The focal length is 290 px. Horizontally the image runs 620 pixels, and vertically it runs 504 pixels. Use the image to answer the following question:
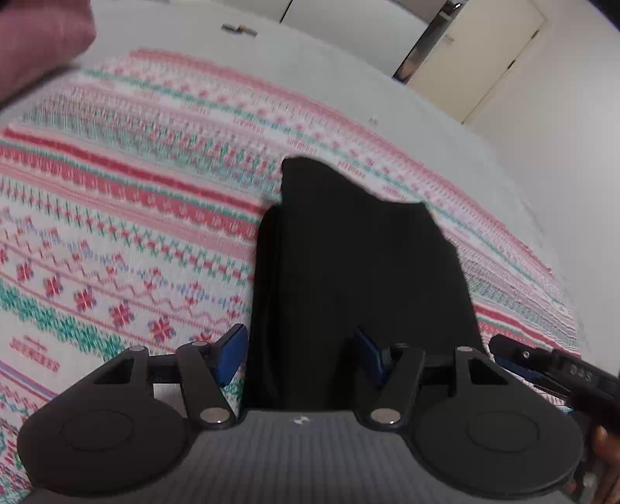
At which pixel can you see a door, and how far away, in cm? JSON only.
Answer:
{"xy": [484, 58], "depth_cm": 168.5}

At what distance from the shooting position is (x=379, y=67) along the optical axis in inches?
63.91

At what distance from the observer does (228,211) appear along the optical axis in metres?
0.238

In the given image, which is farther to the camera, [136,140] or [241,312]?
[136,140]

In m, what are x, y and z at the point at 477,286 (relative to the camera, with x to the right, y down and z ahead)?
(0.262, 0.043, 0.371)

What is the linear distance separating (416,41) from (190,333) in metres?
2.163

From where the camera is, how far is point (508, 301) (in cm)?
40.9

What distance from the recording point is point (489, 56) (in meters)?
1.653

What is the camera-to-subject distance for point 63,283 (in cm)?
13.9

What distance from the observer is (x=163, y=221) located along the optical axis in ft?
0.666

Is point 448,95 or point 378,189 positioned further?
point 448,95

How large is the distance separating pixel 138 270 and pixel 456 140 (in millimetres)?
1090

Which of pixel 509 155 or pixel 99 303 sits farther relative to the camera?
pixel 509 155

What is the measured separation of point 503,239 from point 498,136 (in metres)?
2.057

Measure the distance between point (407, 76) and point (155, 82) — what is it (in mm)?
1958

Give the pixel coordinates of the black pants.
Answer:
(360,271)

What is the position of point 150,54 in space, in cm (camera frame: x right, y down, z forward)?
(-28.3, -37.2, 35.8)

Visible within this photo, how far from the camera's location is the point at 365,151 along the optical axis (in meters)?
0.437

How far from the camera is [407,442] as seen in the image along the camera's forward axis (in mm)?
50
